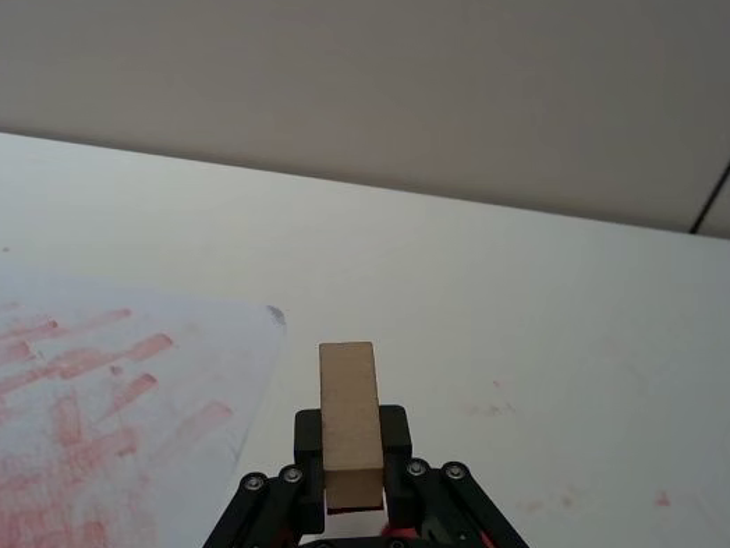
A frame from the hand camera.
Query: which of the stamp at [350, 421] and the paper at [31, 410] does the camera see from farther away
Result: Probably the paper.
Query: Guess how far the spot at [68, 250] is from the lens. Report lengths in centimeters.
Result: Maybe 33.9 centimeters.
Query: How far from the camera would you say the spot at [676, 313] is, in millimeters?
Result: 331 millimeters or so.
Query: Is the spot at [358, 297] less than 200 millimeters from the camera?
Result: No.
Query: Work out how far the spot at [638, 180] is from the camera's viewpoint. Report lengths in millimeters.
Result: Roughly 375 millimeters.
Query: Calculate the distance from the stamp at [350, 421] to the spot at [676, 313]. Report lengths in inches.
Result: I'd say 10.0 inches.
